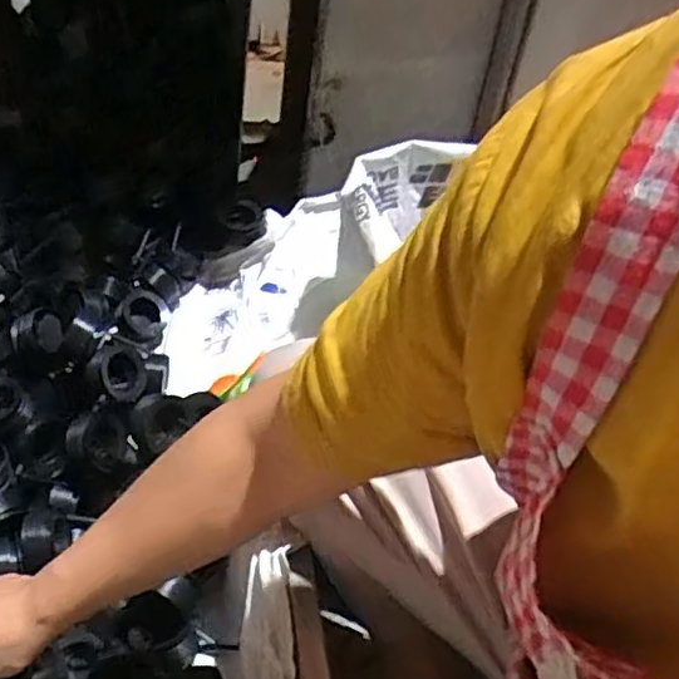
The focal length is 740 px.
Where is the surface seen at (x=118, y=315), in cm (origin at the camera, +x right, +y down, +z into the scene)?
(-26.5, -2.8, 86.0)

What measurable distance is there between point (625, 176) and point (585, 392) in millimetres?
72

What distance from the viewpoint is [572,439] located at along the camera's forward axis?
27.6cm

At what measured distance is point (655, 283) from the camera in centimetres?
24.6

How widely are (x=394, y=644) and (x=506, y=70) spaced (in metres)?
0.644

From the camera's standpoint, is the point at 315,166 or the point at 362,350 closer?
the point at 362,350

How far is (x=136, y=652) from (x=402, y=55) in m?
0.806

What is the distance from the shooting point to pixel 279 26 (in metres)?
2.709

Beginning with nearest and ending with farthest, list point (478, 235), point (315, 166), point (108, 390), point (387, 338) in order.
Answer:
1. point (478, 235)
2. point (387, 338)
3. point (108, 390)
4. point (315, 166)

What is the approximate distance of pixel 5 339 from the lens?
75.9 centimetres

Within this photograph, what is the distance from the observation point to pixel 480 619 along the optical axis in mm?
503

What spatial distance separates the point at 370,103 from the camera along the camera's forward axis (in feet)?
3.397

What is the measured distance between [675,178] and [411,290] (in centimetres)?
10.5

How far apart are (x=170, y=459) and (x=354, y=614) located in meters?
0.417

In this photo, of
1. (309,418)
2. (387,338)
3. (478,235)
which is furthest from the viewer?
(309,418)

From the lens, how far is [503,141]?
0.951 feet

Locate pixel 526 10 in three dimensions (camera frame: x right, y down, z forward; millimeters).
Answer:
(190, -343, 863)

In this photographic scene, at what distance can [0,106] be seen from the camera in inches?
41.84

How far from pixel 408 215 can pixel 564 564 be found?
0.628 metres

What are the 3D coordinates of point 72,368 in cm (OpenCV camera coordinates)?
(-28.0, 3.0, 73.8)

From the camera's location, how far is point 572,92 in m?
0.270

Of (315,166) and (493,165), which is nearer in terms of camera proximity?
(493,165)

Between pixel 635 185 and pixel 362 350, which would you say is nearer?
pixel 635 185
